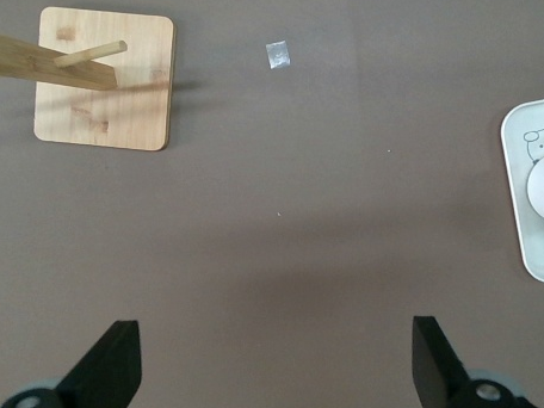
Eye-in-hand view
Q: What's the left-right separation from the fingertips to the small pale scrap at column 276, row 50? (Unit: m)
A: 0.029 m left.
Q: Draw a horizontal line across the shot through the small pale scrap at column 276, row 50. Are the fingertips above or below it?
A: Below.
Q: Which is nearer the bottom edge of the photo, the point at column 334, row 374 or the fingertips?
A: The point at column 334, row 374.
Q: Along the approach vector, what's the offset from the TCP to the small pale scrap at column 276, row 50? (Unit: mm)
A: Around 405 mm.
